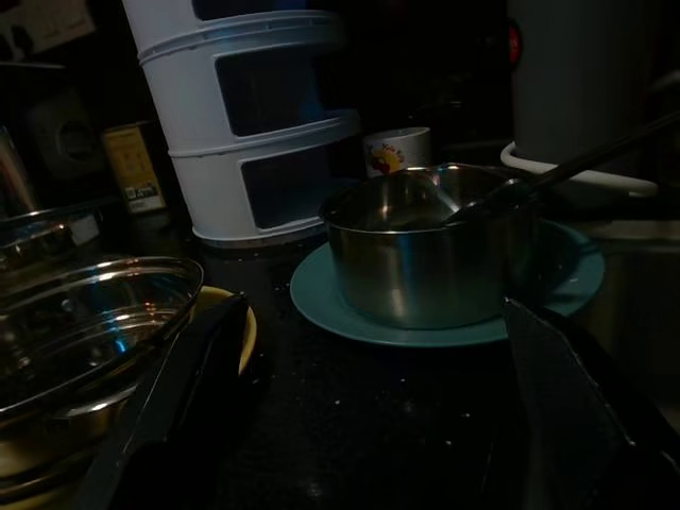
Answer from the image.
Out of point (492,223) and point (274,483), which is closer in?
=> point (274,483)
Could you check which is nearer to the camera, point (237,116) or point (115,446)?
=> point (115,446)
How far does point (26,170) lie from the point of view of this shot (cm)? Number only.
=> 62.1
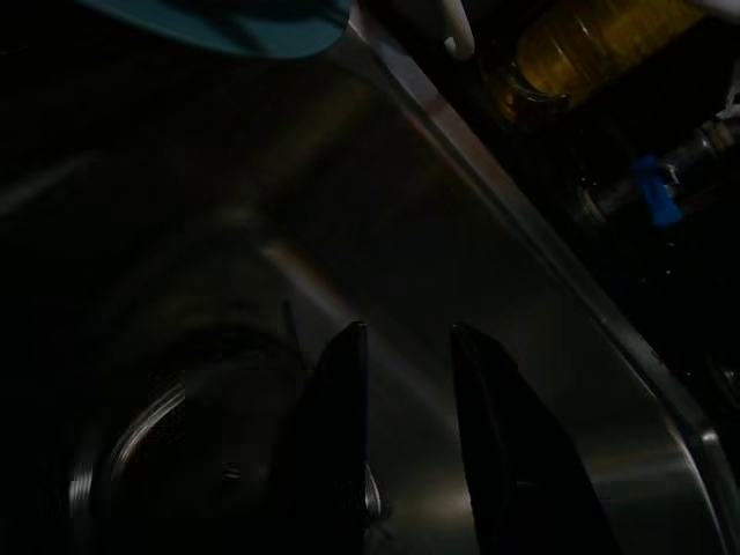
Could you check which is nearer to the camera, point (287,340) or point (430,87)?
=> point (430,87)
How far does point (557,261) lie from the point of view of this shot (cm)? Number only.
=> 35.8
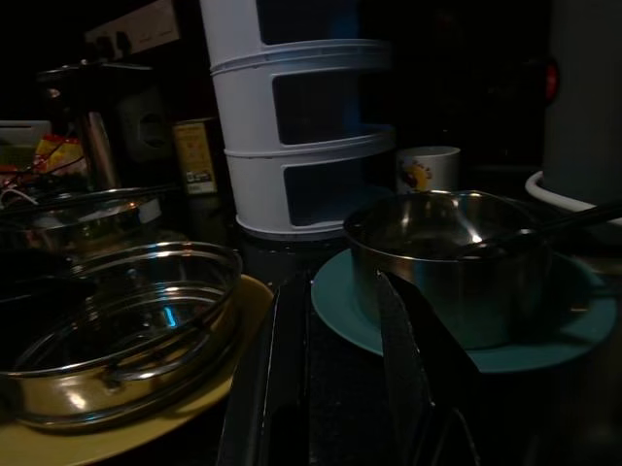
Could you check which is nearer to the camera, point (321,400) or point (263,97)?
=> point (321,400)
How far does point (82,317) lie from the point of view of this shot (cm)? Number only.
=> 30.4
